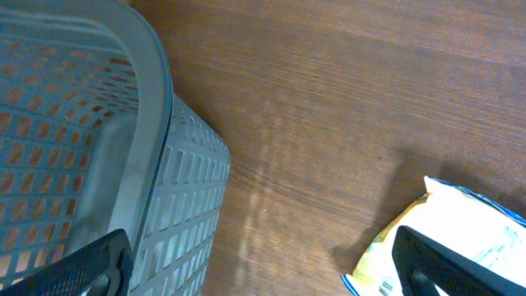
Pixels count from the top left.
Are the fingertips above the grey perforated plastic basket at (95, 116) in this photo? no
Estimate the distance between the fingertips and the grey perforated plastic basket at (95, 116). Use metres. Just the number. 0.424
